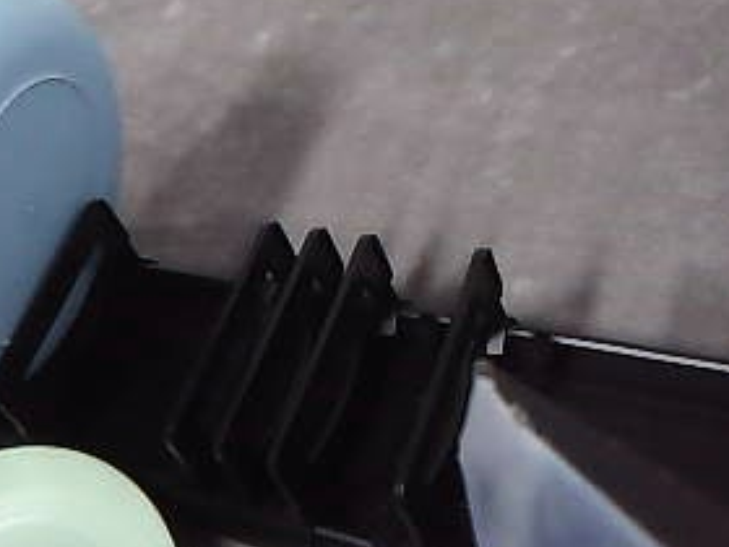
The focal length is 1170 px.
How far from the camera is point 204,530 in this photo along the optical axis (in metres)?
0.509

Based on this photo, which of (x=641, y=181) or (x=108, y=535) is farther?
(x=641, y=181)

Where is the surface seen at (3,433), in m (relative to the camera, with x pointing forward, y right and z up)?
(0.543, -0.169, -0.076)

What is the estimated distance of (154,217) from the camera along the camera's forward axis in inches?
24.74

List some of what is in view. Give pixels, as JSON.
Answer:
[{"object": "rack", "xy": [389, 420]}]

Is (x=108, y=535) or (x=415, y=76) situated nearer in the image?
(x=108, y=535)

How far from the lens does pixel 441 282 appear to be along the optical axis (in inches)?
21.53

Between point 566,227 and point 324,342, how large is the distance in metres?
0.153

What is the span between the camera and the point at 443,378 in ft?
1.410

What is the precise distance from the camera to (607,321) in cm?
51.0

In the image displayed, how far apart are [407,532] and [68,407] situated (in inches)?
7.57

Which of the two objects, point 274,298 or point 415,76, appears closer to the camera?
point 274,298

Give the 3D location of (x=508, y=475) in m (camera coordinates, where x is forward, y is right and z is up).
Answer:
(0.121, 0.014, -0.020)

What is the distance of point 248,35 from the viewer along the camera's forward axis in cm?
69.2

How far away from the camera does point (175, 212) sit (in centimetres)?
62.6

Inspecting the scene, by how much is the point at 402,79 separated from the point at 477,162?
0.078 m

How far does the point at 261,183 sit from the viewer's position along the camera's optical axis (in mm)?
617

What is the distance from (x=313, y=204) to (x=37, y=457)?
185 millimetres
